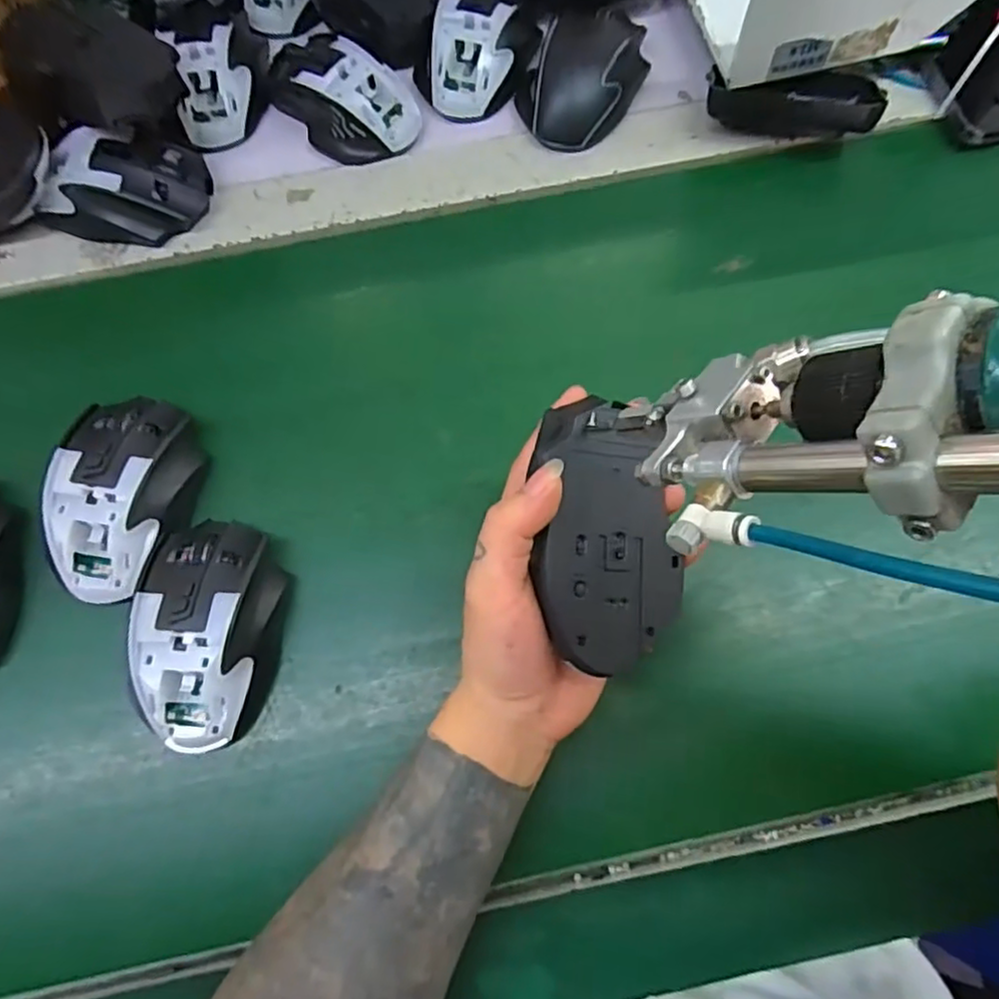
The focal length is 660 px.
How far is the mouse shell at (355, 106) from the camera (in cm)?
44.9
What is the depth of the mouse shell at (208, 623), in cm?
34.5
